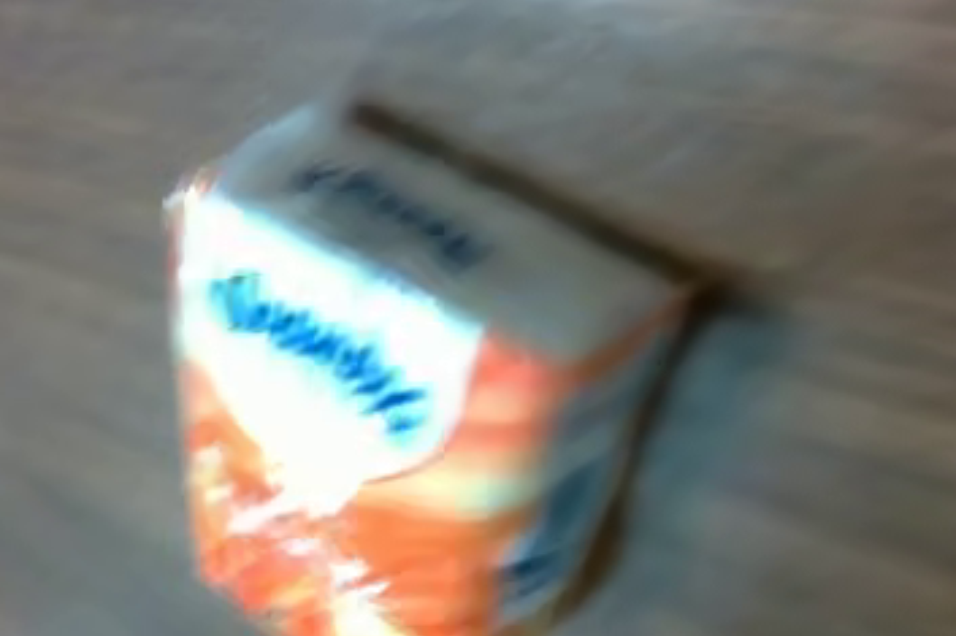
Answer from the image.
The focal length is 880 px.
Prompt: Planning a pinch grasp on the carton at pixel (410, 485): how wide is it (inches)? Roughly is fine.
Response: 3 in

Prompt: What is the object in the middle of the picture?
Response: A box-like package

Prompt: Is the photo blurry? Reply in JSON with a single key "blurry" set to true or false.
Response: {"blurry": true}

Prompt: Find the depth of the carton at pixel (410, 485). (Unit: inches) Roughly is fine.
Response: 4 in

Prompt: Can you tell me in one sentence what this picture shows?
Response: A blurry close-up of an orange and white box-like package with blue lettering, against a plain greyish-brown surface.

